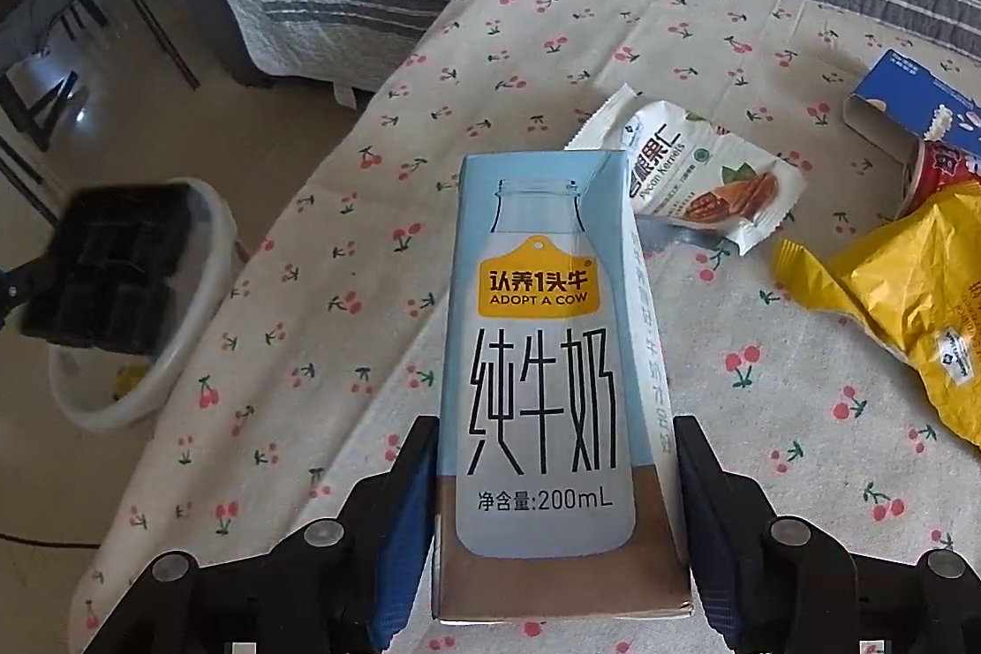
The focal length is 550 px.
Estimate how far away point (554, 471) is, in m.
0.10
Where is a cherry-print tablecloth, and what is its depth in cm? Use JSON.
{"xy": [466, 69], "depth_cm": 30.6}
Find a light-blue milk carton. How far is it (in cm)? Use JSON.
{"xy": [550, 358], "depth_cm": 10.8}
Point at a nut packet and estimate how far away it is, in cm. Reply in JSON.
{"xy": [695, 184], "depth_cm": 23.1}
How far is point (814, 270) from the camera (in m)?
0.19
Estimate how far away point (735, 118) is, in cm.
25.6
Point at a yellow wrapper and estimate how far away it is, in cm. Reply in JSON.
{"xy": [950, 317], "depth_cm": 17.4}
